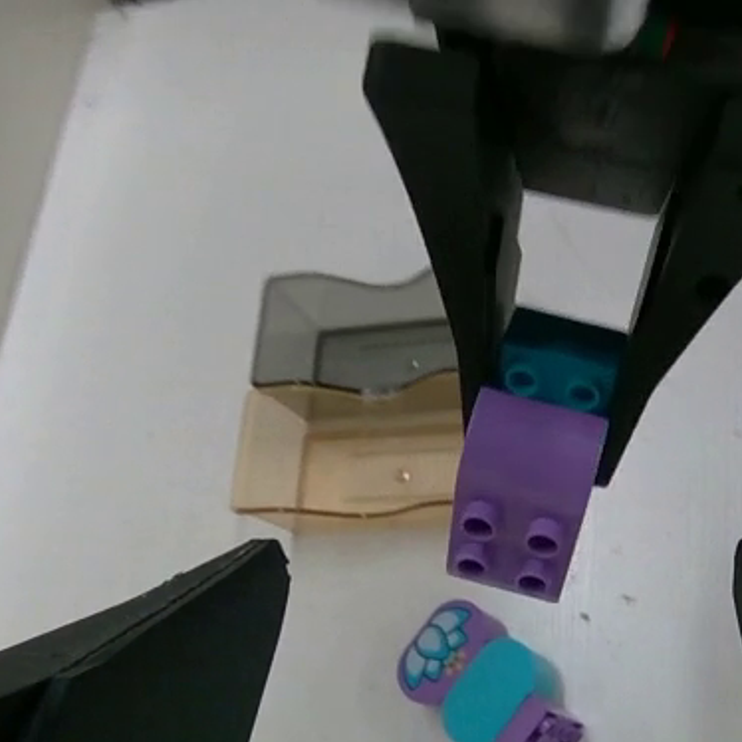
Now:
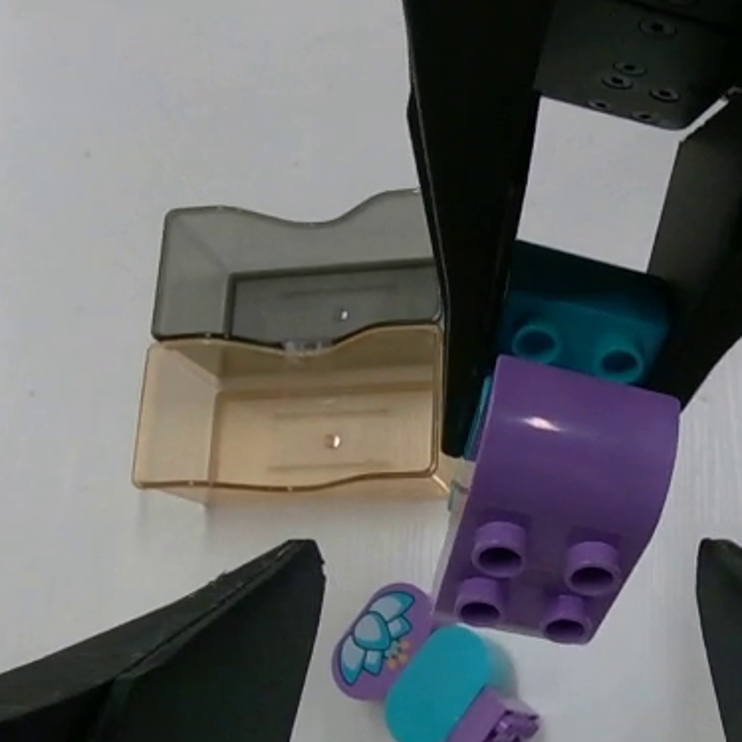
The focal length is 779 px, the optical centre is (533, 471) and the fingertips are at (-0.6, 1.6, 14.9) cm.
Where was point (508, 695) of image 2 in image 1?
[556, 705]
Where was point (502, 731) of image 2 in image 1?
[545, 731]
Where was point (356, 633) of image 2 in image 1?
[418, 644]
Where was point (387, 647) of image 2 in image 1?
[446, 657]
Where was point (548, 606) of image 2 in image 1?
[520, 567]
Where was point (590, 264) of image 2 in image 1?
[567, 322]
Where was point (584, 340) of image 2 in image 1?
[557, 378]
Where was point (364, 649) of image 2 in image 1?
[425, 658]
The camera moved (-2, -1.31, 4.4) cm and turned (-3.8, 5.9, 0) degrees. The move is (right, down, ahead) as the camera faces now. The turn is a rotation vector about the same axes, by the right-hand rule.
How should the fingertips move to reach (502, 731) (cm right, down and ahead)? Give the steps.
Same point in image 1: (545, 731)
Lens distortion: small
Corrected for the turn = (545, 731) rotated by (3.8, -5.9, 0) degrees = (465, 676)
Disparity in y = 676 - 731 = -55 px
Pixels from centre = 676 - 471 = 205 px
Depth = (focal length × move down - pixels from centre × move ahead) / disparity = (779 × (-1.31) - 205 × 4.4) / (-55) = (-1020.49 - 902) / (-55) = -1922.49 / (-55) = 35.0 cm
Right of the camera = (x - centre x) × depth / focal length = (502 - 533) × 35.0 / 779 = -1.4 cm
Down from the camera = (y - centre y) × depth / focal length = (731 - 471) × 35.0 / 779 = 11.7 cm
From the fingertips = (right, down, depth) - fingertips = (-1.4, 11.7, 35.0) - (-0.6, 1.6, 14.9) = (-0.8, 10.1, 20.1) cm
Is that point where the fingertips would close? no
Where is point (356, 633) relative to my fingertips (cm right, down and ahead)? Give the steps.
Same point in image 1: (418, 644)
Lens distortion: small
Corrected for the turn = (418, 644) rotated by (3.8, -5.9, 0) degrees = (336, 593)
Disparity in y = 593 - 633 = -40 px
Pixels from centre = 593 - 471 = 122 px
Depth = (focal length × move down - pixels from centre × move ahead) / disparity = (779 × (-1.31) - 122 × 4.4) / (-40) = (-1020.49 - 536.8) / (-40) = -1557.29 / (-40) = 38.9 cm
Right of the camera = (x - centre x) × depth / focal length = (356 - 533) × 38.9 / 779 = -8.8 cm
Down from the camera = (y - centre y) × depth / focal length = (633 - 471) × 38.9 / 779 = 8.1 cm
From the fingertips = (right, down, depth) - fingertips = (-8.8, 8.1, 38.9) - (-0.6, 1.6, 14.9) = (-8.2, 6.5, 24.0) cm
Is that point where the fingertips would close? no
